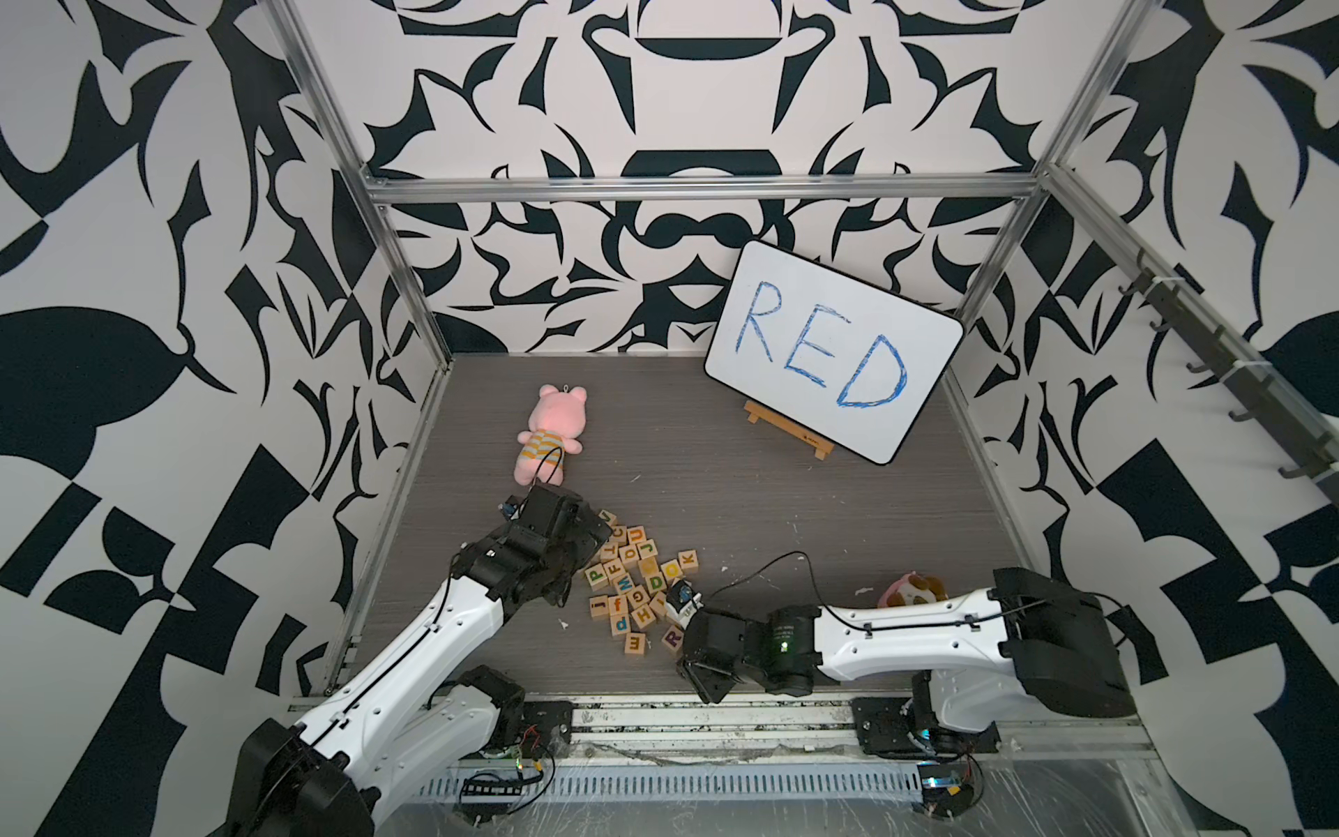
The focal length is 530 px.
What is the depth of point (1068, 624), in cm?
46.4
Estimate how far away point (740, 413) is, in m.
1.095
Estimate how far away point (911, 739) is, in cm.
74.1
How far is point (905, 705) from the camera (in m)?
0.765
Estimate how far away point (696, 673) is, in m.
0.682
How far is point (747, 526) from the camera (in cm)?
96.6
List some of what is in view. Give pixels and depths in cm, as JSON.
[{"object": "wooden block brown E", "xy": [634, 643], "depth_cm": 81.0}, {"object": "small wooden easel", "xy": [823, 446], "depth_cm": 101.9}, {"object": "wooden block green P", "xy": [596, 576], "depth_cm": 87.4}, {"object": "whiteboard with RED text", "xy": [856, 363], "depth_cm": 95.1}]
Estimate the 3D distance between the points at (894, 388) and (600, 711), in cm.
70.7
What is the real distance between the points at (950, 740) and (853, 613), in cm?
27.7
